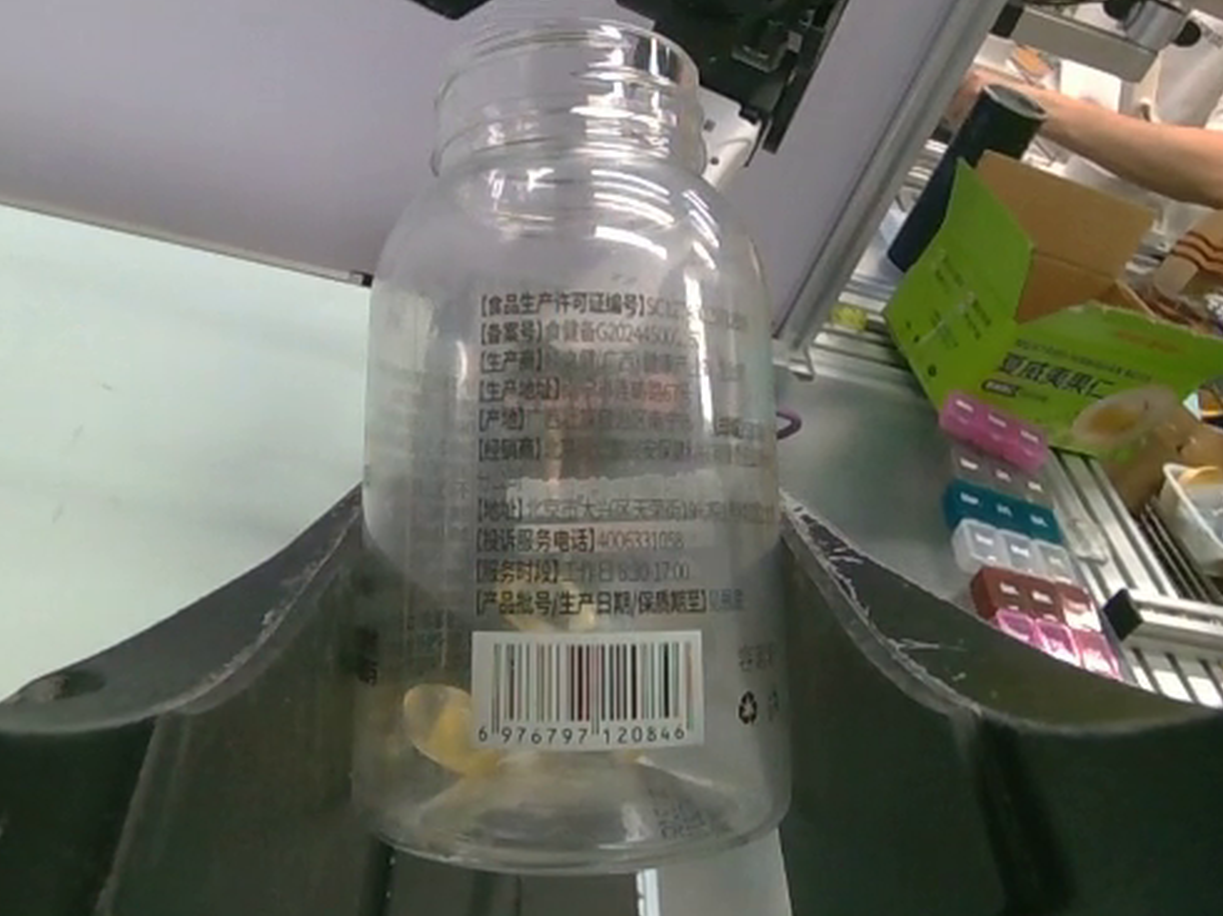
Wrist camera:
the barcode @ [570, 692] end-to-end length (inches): 0.9
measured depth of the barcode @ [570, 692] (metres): 0.097
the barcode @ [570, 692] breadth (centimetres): 1.1
